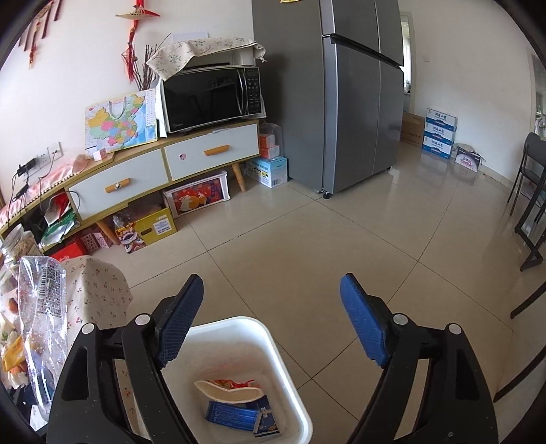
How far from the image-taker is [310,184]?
111.1cm

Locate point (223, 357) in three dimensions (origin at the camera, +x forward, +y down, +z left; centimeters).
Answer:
(32.2, 24.6, 9.2)

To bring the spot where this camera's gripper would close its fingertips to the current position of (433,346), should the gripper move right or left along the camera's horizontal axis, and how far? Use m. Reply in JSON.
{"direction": "right", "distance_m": 0.059}

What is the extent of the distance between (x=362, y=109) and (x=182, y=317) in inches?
43.43

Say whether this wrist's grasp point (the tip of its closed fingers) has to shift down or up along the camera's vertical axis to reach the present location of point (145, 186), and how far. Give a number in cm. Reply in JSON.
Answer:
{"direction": "up", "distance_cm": 19.3}

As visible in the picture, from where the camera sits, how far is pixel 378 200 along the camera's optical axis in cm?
102.9

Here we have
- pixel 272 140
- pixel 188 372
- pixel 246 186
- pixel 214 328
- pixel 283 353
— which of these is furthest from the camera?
pixel 246 186

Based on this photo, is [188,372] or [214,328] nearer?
[214,328]

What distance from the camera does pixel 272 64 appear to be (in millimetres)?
902

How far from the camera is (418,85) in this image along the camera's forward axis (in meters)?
1.873

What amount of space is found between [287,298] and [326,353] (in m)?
0.209

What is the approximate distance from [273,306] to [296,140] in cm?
82.4

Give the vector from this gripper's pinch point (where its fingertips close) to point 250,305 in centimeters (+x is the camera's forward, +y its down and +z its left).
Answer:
(46.2, 20.9, 6.7)

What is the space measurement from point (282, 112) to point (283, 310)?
0.956 meters

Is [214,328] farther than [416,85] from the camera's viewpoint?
No

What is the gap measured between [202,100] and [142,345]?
2.970 ft

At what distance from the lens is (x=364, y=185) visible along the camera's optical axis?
117.4 cm

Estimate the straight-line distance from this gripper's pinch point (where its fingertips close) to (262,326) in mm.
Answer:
180

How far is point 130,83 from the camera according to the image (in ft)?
2.239

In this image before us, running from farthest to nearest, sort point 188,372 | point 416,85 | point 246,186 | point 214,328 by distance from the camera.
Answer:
point 416,85 > point 246,186 > point 188,372 > point 214,328

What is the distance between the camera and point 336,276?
2.171 feet

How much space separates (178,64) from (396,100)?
1279 millimetres

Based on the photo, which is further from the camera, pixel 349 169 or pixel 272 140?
pixel 272 140

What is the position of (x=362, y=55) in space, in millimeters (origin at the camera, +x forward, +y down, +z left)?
(697, -795, -424)

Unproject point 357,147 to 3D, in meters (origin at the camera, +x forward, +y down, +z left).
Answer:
(0.966, -0.387, -0.428)

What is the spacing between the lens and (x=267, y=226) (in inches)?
35.56

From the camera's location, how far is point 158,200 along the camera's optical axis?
3.321ft
